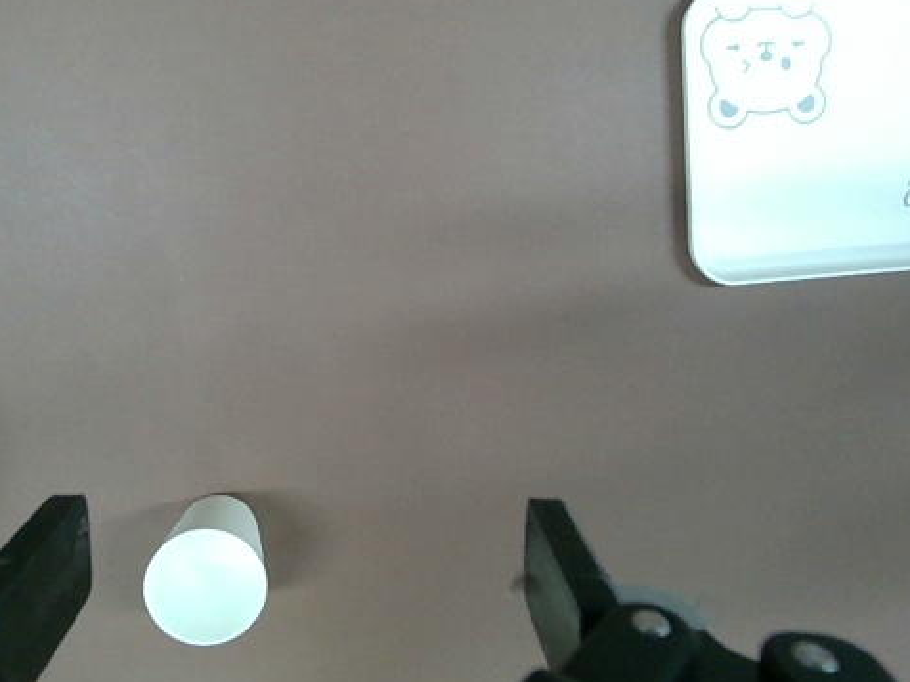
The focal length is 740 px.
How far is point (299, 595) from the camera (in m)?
0.55
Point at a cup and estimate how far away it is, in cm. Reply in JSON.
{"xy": [205, 579], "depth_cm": 45.6}
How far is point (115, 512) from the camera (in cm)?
53.9
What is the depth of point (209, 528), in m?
0.46
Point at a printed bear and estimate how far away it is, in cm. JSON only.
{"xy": [765, 54], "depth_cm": 55.0}
